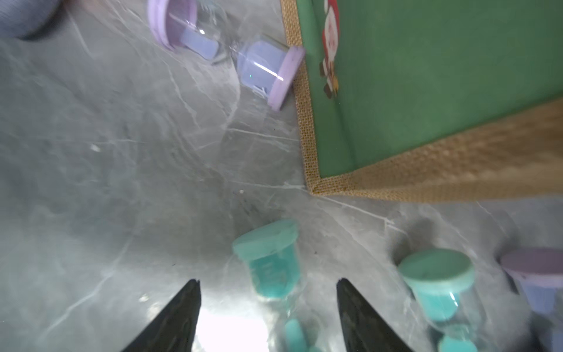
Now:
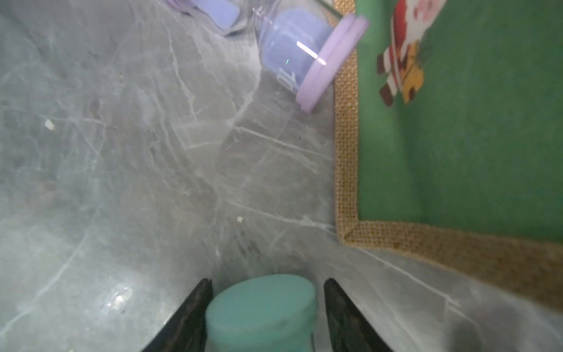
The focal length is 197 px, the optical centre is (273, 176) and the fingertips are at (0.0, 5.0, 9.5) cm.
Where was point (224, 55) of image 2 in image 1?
[211, 77]
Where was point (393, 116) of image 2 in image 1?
[333, 105]
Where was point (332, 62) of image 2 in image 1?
[286, 79]
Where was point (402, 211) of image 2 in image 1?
[344, 167]
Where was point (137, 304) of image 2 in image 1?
[182, 257]
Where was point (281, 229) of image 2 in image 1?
[270, 193]
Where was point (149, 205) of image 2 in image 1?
[178, 192]
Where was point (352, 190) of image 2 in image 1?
[314, 159]
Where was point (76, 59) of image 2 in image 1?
[104, 97]
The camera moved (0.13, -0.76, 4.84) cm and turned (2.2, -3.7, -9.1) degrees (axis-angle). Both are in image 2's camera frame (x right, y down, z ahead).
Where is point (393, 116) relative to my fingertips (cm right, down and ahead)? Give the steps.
In image 1: (333, 105)
Lens distortion: small
Without the rotation = (333, 105) rotated by (-2.2, 3.7, 9.1) degrees = (356, 123)
Parallax in x = 356 − 393 = -37 px
Pixels from centre = 356 − 273 = 83 px
Depth = (focal length × move right − pixels from centre × move ahead) ÷ parallax = (197 × 0.13 − 83 × 4.84) ÷ (-37) = (25.61 − 401.72) ÷ (-37) = -376.11 ÷ (-37) = 10.2 cm
Right of the camera = (x − centre x) × depth ÷ focal length = (393 − 273) × 10.2 ÷ 197 = 6.2 cm
Down from the camera = (y − centre y) × depth ÷ focal length = (116 − 176) × 10.2 ÷ 197 = -3.1 cm
From the fingertips = (right, down, depth) − fingertips = (6.2, -3.1, 10.2) − (0.0, 5.0, 9.5) = (6.2, -8.1, 0.7) cm
If I closed now, would that point be between the fingertips? no
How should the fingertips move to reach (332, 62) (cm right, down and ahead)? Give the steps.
In image 1: (286, 79)
Lens distortion: small
Without the rotation = (286, 79) rotated by (-2.2, 3.7, 9.1) degrees = (313, 92)
Parallax in y = 92 − 62 = 30 px
Pixels from centre = 92 − 176 = -84 px
Depth = (focal length × move down − pixels from centre × move ahead) ÷ parallax = (197 × (-0.76) − (-84) × 4.84) ÷ 30 = (-149.72 − (-406.56)) ÷ 30 = 256.84 ÷ 30 = 8.6 cm
Right of the camera ≈ 2.6 cm
Down from the camera ≈ -4.7 cm
From the fingertips = (right, down, depth) − fingertips = (2.6, -4.7, 8.6) − (0.0, 5.0, 9.5) = (2.6, -9.7, -0.9) cm
If I closed now, would that point be between the fingertips? no
